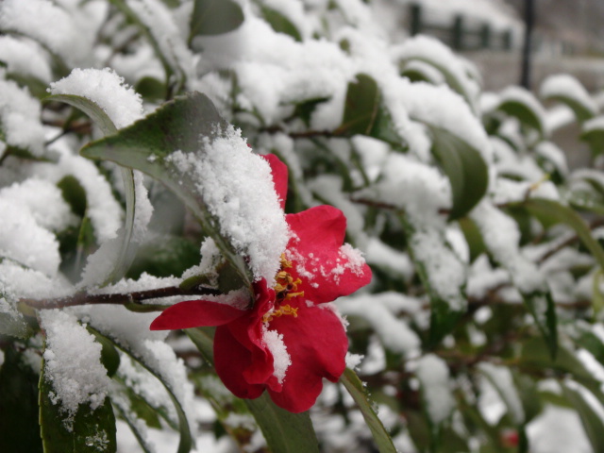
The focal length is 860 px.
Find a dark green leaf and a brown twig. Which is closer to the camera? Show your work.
Dark green leaf: at (162, 144), depth ≈ 22.3 cm
Brown twig: at (116, 297), depth ≈ 25.2 cm
Compare the depths: 22.3 < 25.2
Answer: dark green leaf
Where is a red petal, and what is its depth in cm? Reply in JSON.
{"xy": [310, 355], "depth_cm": 25.4}
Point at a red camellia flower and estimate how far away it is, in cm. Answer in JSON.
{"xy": [285, 313], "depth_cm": 25.7}
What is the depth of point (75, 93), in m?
0.243
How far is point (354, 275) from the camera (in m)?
0.260
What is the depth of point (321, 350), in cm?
25.3
